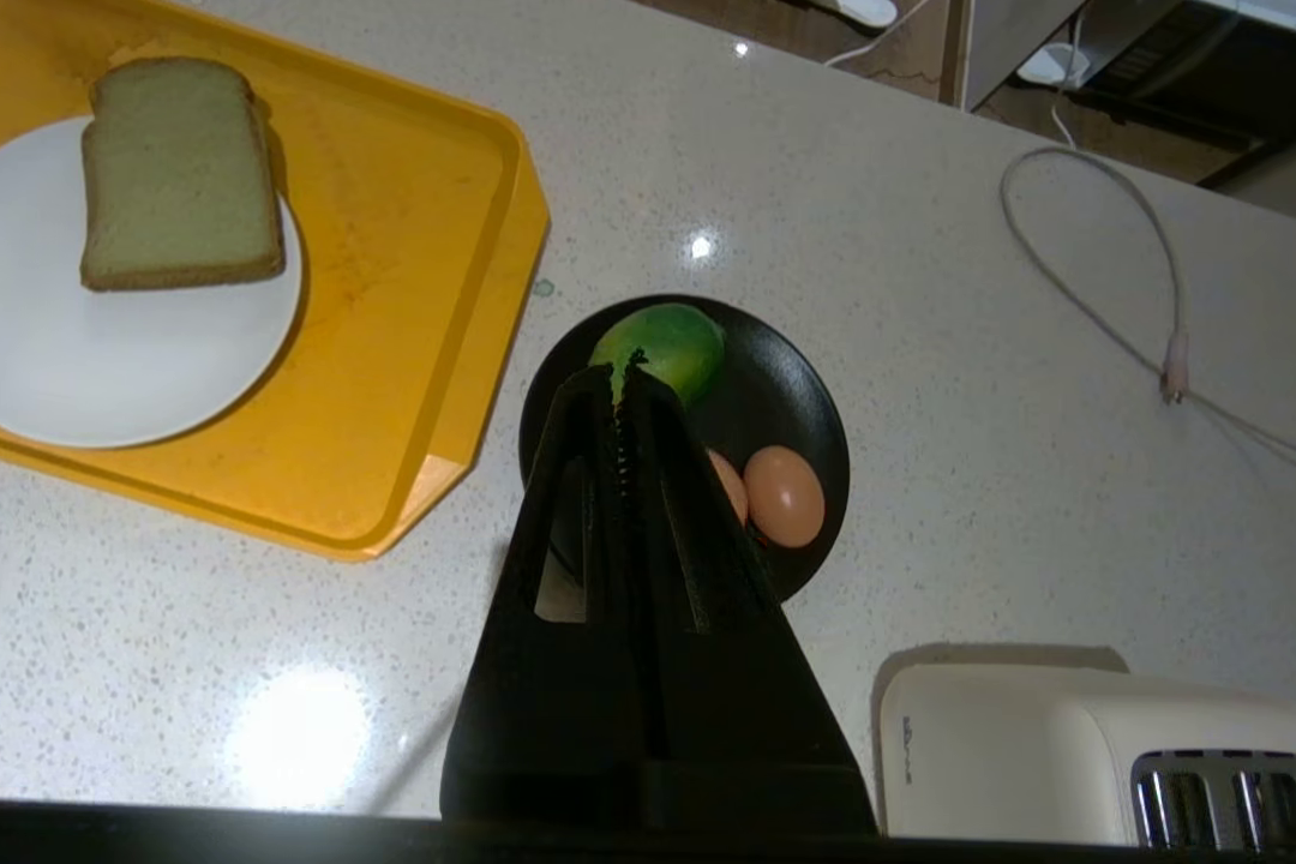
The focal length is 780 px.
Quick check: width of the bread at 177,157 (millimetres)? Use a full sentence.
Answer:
The estimated width of the bread at 177,157 is 102 mm.
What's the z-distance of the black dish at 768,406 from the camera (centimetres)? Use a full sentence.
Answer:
In this image, the depth of the black dish at 768,406 is roughly 48.1 cm.
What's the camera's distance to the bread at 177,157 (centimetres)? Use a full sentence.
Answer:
The depth of the bread at 177,157 is 44.3 cm.
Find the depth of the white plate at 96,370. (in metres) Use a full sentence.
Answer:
The white plate at 96,370 is at a depth of 0.428 m.
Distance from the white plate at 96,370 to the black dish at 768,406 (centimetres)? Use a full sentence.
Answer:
The Euclidean distance from the black dish at 768,406 to the white plate at 96,370 measures 39.2 cm.
